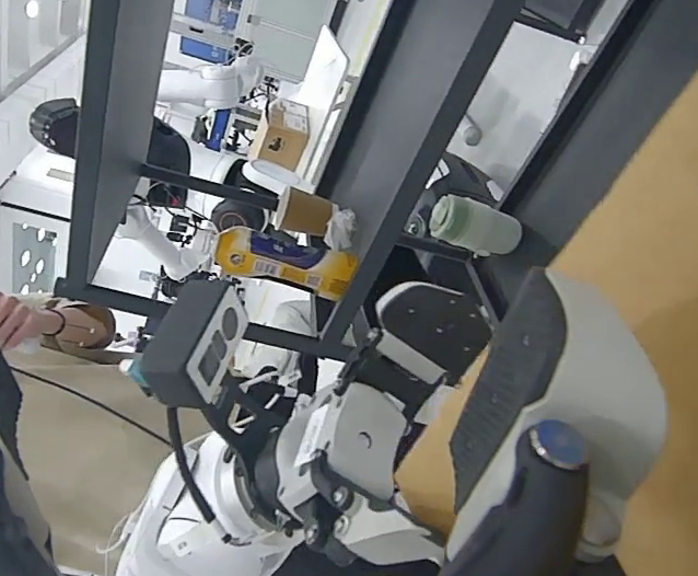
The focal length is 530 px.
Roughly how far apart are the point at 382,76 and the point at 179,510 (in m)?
0.62

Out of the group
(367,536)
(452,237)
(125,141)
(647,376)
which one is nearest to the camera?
(647,376)

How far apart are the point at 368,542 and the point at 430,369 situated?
0.10 m

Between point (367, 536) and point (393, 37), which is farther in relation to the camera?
point (393, 37)

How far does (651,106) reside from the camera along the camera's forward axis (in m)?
0.74

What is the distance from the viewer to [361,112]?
2.593 ft

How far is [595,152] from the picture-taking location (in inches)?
32.55

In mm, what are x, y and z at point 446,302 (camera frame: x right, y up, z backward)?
(47, -10, -274)

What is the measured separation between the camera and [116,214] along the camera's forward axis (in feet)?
2.16

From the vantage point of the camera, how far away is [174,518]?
0.37m

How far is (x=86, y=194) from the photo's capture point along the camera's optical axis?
1.691 ft

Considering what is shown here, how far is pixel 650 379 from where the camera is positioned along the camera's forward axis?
86 millimetres

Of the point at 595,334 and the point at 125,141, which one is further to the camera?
the point at 125,141

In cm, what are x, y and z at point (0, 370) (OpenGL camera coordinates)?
(-6.6, -1.7, -9.4)

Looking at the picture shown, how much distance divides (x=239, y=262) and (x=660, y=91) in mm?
604

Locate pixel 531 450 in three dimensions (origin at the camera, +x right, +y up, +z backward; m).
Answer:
(0.024, -0.023, -0.077)

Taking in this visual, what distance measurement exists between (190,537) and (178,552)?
0.068 feet

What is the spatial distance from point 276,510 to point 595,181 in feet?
2.30

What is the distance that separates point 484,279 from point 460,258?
0.06 metres

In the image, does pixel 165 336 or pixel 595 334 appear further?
pixel 165 336

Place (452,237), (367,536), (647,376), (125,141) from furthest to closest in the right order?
(452,237)
(125,141)
(367,536)
(647,376)

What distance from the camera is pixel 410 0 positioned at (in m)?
0.70

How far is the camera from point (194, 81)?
1361 millimetres
